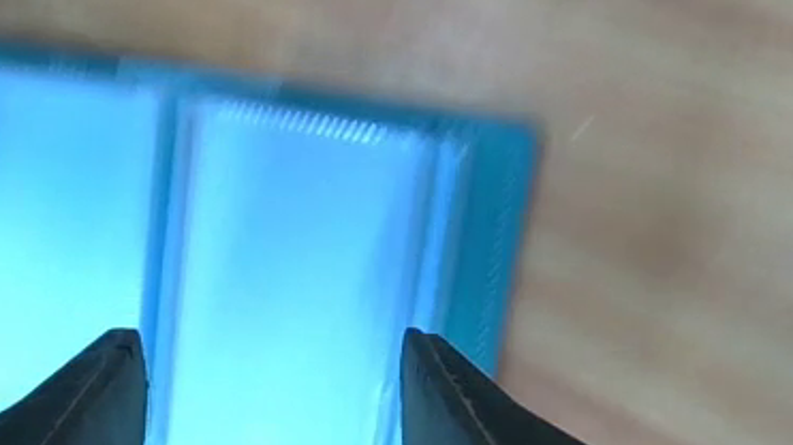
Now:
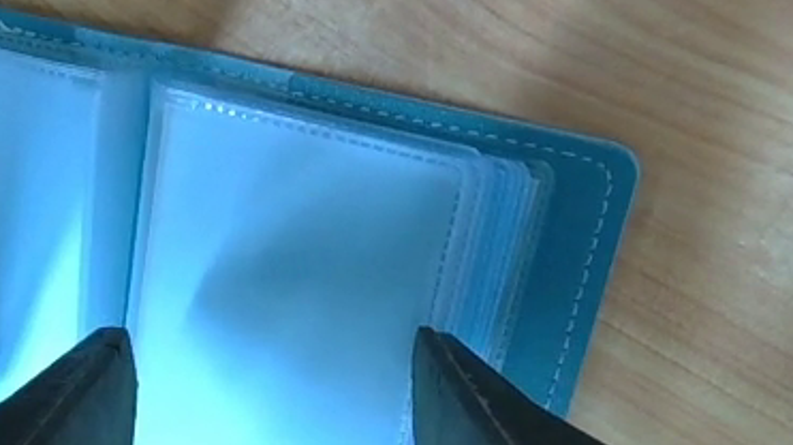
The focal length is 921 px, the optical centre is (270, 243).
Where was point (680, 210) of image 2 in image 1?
[565, 141]
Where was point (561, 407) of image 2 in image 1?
[496, 310]
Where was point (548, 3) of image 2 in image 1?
[453, 1]
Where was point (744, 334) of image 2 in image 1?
[626, 233]
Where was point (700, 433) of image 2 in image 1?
[605, 319]
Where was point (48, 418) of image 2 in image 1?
on the gripper
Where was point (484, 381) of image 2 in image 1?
on the gripper
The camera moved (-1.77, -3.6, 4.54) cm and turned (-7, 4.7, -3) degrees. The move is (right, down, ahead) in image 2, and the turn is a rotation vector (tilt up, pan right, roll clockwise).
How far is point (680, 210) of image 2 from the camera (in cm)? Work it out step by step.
Match in image 1: (565, 141)
Lens distortion: small
Corrected for the turn = (565, 141) rotated by (7, -4.7, 3) degrees = (496, 42)
Parallax in x = 496 − 680 = -184 px
Pixels from centre = 496 − 270 = 226 px
Depth = (focal length × move right − pixels from centre × move ahead) / parallax = (921 × (-1.77) − 226 × 4.54) / (-184) = (-1630.17 − 1026.04) / (-184) = -2656.21 / (-184) = 14.4 cm
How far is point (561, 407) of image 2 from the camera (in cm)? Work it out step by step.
Match in image 1: (496, 310)
Lens distortion: small
Corrected for the turn = (496, 310) rotated by (7, -4.7, 3) degrees = (416, 207)
Parallax in y = 207 − 407 = -200 px
Pixels from centre = 207 − 243 = -36 px
Depth = (focal length × move down − pixels from centre × move ahead) / parallax = (921 × (-3.6) − (-36) × 4.54) / (-200) = (-3315.6 − (-163.44)) / (-200) = -3152.16 / (-200) = 15.8 cm
